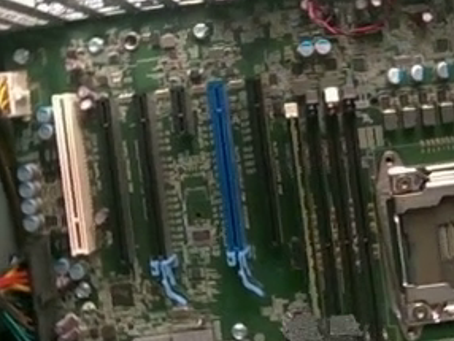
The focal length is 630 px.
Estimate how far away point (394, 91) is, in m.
0.342
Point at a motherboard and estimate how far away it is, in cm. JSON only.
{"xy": [245, 168], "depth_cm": 34.4}
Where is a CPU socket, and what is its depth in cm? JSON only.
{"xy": [453, 226], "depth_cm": 33.9}
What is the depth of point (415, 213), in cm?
33.9
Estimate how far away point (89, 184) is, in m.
0.345
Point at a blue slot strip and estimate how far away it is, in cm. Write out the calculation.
Position in the image: (237, 249)
Edge pixels: (209, 83), (247, 289)
Apparent size = sqrt((247 - 209)^2 + (289 - 83)^2) = 209 px
Physical size: about 11.1 cm
Depth = focal length * physical size / apparent size = 630 * 11.1 / 209 = 33.5 cm
